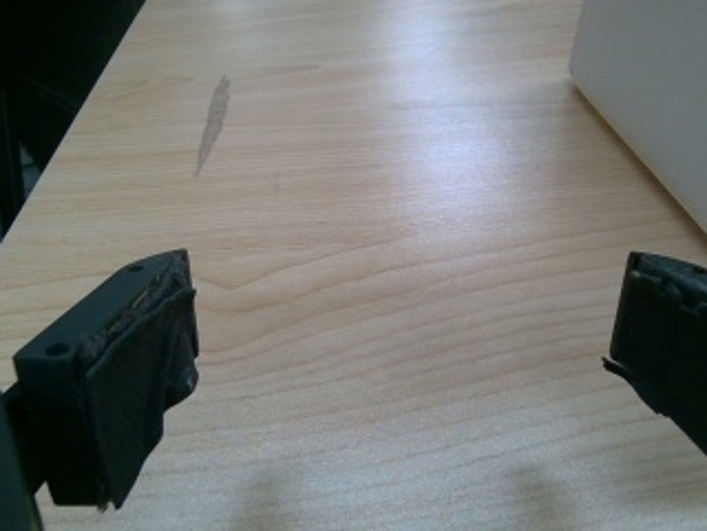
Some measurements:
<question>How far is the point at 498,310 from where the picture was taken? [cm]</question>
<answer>About 15 centimetres from the camera.</answer>
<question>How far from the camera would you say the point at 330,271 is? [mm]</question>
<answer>About 165 millimetres from the camera.</answer>
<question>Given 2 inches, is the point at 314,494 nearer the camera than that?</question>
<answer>No.</answer>
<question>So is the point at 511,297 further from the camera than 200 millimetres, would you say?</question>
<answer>No.</answer>
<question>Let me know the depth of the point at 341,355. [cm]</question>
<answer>14 centimetres from the camera.</answer>
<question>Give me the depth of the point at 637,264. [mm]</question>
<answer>88 millimetres or so.</answer>
